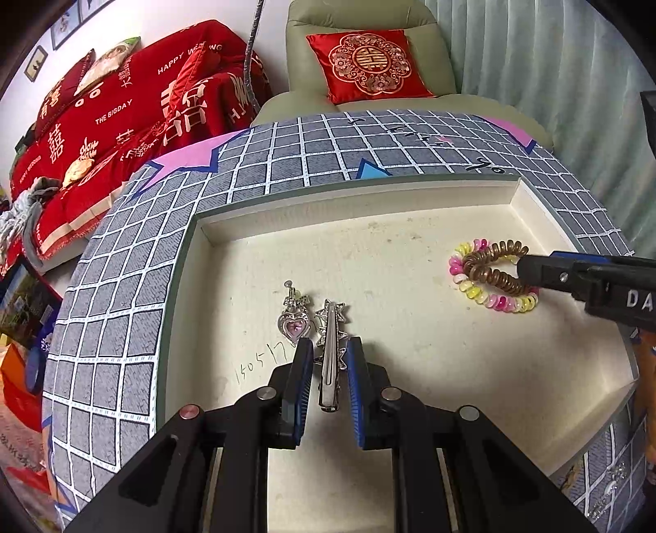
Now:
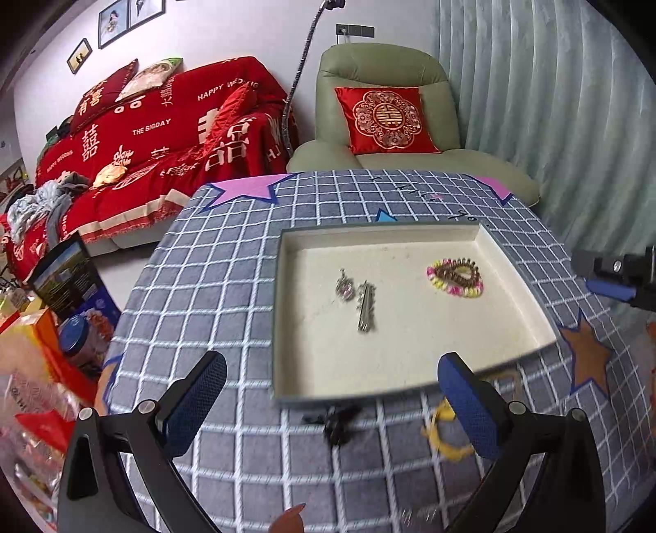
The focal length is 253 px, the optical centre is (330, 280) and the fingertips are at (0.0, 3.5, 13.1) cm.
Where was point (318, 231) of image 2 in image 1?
[259, 206]
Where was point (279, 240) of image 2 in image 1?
[191, 232]
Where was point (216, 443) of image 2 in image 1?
out of view
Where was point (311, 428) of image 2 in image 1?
out of view
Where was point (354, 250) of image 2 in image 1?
[321, 233]
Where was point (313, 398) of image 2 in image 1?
out of view
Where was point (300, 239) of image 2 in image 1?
[229, 223]
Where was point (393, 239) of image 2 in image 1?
[387, 207]
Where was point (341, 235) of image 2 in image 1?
[297, 209]
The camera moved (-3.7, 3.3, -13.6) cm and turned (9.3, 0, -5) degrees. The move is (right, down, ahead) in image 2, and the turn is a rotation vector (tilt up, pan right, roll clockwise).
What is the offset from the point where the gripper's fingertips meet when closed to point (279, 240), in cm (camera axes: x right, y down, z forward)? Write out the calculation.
In image 1: (191, 232)
Lens distortion: too large to triangulate
Estimated depth ~ 29.3 cm
Right of the camera ~ -6.1 cm
Down from the camera ~ -4.7 cm
From the fingertips = (right, down, depth) - fingertips = (-6.1, -4.7, 29.3) - (0.0, 3.5, 13.1) = (-6.1, -8.2, 16.2) cm
Would closing now pinch that exact spot? no
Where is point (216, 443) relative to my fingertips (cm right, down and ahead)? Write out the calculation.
In image 1: out of view, so can't triangulate
Estimated depth ~ 16.3 cm
Right of the camera ~ -9.5 cm
Down from the camera ~ 13.6 cm
From the fingertips = (right, down, depth) - fingertips = (-9.5, 13.6, 16.3) - (0.0, 3.5, 13.1) = (-9.5, 10.1, 3.2) cm
Would closing now pinch that exact spot? no
